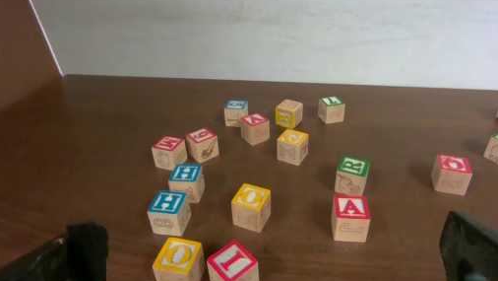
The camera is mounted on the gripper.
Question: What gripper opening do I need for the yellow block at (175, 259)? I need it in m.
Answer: That'd be about 0.030 m.

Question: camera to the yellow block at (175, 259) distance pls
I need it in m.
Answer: Estimated at 0.251 m.

